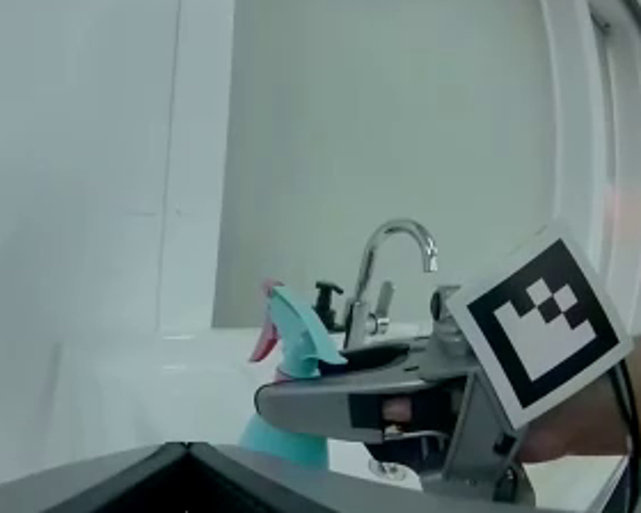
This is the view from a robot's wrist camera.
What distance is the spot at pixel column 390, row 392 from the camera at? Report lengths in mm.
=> 173
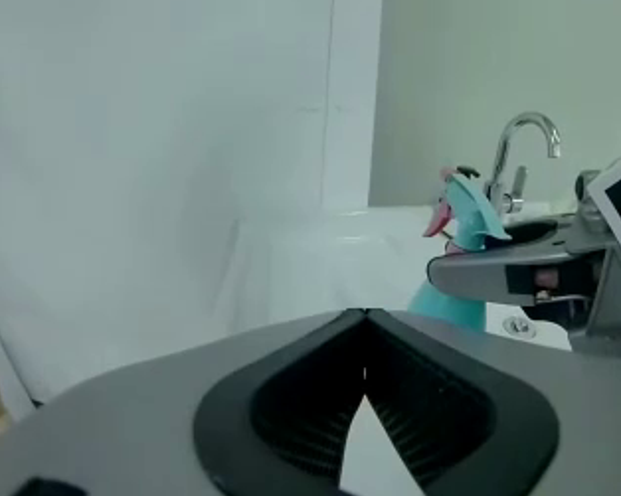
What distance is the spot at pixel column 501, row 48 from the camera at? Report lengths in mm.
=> 565
